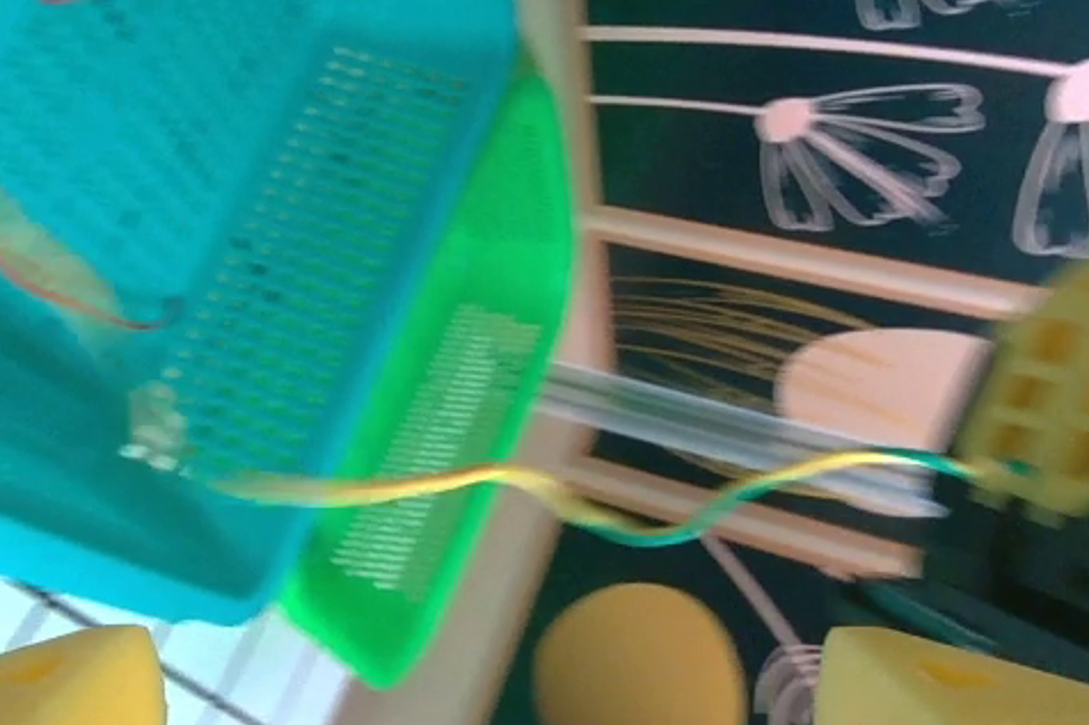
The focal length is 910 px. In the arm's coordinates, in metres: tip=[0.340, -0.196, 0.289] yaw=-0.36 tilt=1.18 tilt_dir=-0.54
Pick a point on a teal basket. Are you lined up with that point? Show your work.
Teal basket: pixel (248, 133)
Going straight down, the gripper lands: left of the image
Gap right in the image ≈ 0.310 m
Gap up in the image ≈ -0.106 m
Image right, in the arm's axes = (cos(yaw), sin(yaw)) = (cos(-0.36), sin(-0.36)) = (0.936, -0.352)
Image up, in the arm's axes = (-sin(yaw), cos(yaw)) = (0.352, 0.936)
Move = gap right × image right + gap up × image up = 0.310 × (0.936, -0.352) + (-0.106) × (0.352, 0.936) = (0.253, -0.208) m
Target = tip + move = (0.340, -0.196) + (0.253, -0.208) = (0.593, -0.404) m
Distance to move = √(0.253² + (-0.208)²) = 0.328 m
Lined up (within 0.02 m)? 0.328 ≥ 0.02, so no
